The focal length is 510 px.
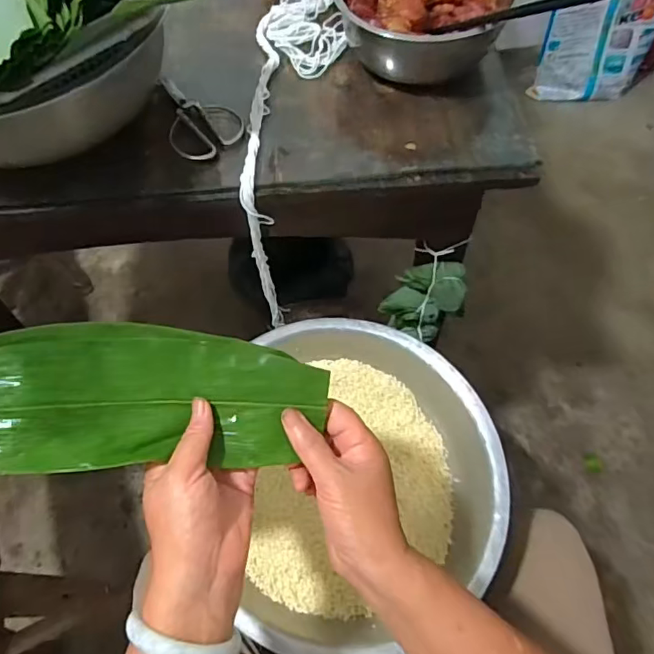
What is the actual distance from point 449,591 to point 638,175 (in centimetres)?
147.3

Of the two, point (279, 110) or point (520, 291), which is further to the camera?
point (520, 291)

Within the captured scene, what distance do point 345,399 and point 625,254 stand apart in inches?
43.32

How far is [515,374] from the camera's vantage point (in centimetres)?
133.0

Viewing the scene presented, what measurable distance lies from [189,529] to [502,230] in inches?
50.27

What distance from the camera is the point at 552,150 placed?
154.5cm

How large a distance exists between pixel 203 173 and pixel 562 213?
1.10 meters

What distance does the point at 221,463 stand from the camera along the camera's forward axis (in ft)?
1.26

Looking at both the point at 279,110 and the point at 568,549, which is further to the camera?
the point at 568,549

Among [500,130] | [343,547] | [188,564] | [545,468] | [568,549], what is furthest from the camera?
[545,468]

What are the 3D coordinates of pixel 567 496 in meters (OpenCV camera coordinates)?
(0.496, 0.349, 1.142)

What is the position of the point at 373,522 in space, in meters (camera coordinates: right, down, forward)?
(0.030, 0.131, 0.361)

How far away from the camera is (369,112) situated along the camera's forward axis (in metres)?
0.56

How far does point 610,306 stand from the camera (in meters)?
1.31

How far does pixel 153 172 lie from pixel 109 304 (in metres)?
0.96

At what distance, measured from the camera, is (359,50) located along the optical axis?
55.4 cm

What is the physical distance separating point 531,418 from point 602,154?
0.84m

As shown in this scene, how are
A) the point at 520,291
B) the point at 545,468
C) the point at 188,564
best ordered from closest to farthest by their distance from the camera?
the point at 188,564, the point at 545,468, the point at 520,291

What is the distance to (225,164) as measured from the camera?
51.8cm

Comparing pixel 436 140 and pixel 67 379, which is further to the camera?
pixel 436 140

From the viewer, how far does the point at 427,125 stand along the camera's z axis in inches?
21.66

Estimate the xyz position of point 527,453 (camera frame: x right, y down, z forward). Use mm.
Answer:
(443, 280, 1216)

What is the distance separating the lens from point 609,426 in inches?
47.40
